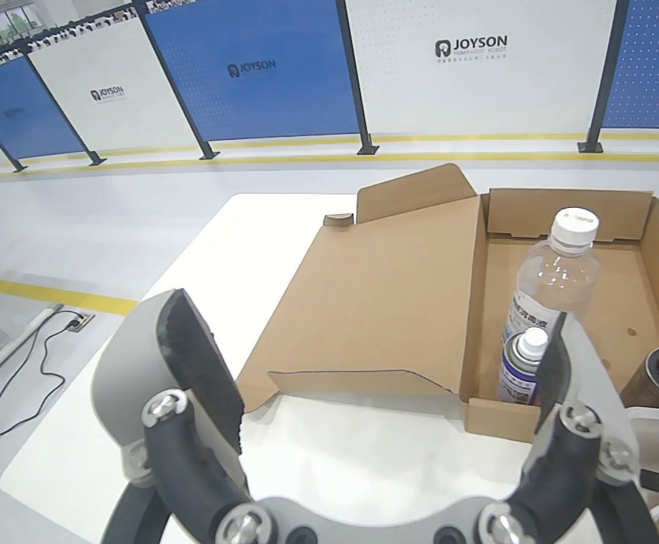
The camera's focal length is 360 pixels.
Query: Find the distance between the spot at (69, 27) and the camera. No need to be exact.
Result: 2.9 metres
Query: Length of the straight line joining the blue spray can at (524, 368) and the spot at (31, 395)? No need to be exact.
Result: 2.0 metres
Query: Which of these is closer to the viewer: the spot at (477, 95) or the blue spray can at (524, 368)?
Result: The blue spray can at (524, 368)
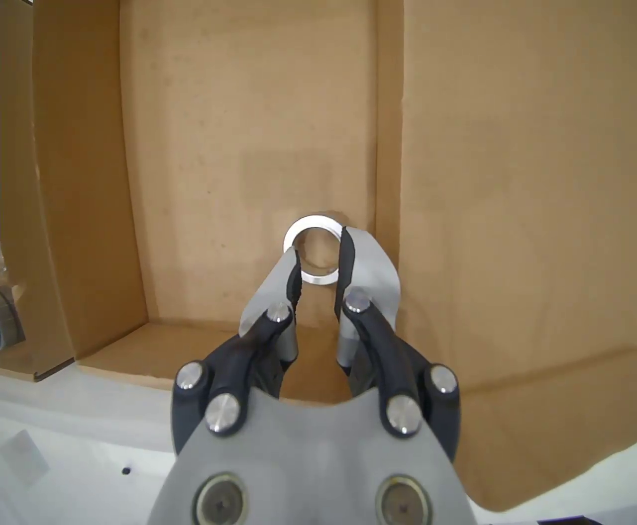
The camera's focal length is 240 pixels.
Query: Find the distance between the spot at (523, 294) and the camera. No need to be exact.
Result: 0.1 metres
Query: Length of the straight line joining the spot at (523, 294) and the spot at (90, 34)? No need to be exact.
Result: 0.3 metres
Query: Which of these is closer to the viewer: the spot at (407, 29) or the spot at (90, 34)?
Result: The spot at (407, 29)
